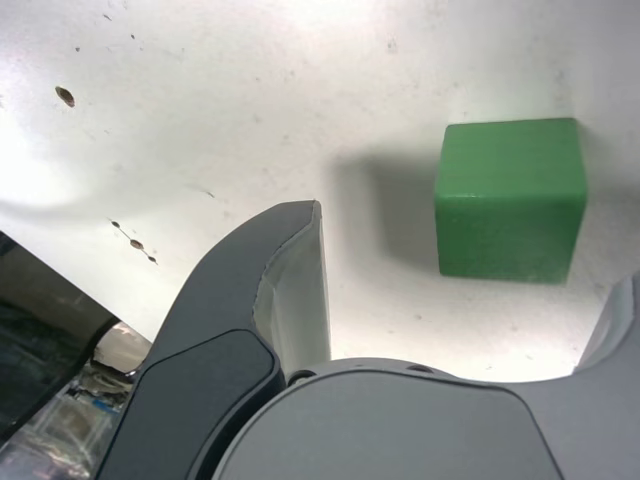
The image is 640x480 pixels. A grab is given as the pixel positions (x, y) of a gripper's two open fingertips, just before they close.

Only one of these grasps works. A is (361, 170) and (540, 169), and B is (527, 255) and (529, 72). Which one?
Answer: B

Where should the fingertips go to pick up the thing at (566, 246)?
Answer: [[414, 185], [610, 179]]

